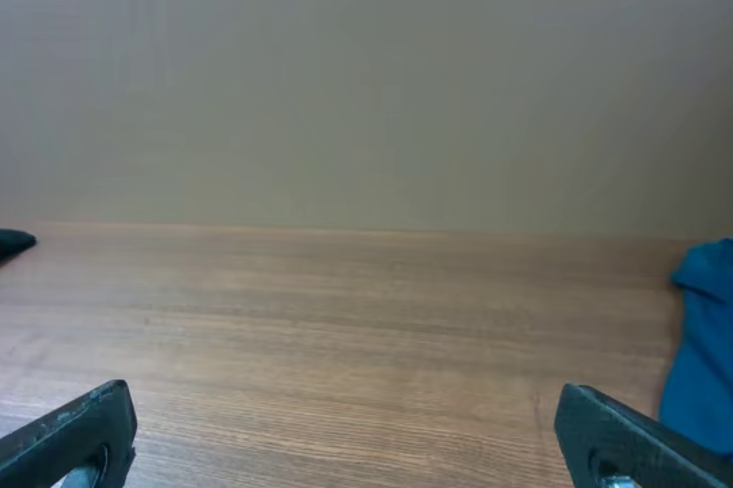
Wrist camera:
How far ahead of the fingertips is the blue garment @ <729, 388>, measured along the gripper's pointing direction? Roughly is fine.

7 in

How far left/right must the TCP travel to sit in line with the blue garment @ <729, 388>? Roughly is fine.

11 in to the right

